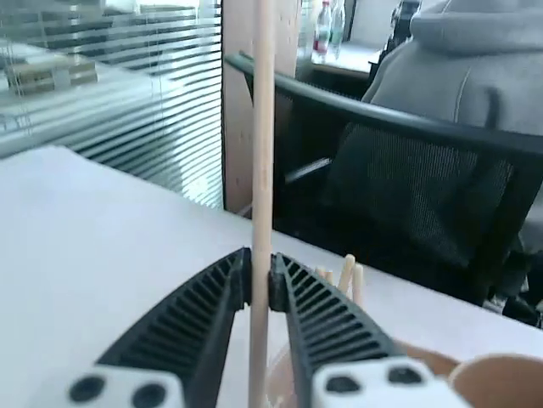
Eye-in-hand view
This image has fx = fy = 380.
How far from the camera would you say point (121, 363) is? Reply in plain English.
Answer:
Roughly 0.082 m from the viewpoint.
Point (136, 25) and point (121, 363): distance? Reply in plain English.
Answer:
Best guess: 1.002 m.
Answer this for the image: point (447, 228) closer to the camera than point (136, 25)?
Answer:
yep
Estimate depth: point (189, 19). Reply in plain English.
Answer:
1.065 m from the camera.
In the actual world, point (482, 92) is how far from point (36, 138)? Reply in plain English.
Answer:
That's roughly 0.817 m.
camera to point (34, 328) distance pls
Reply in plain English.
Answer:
About 0.379 m.
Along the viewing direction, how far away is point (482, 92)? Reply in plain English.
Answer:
Approximately 0.559 m.
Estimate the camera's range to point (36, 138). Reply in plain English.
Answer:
It's 0.793 m away.
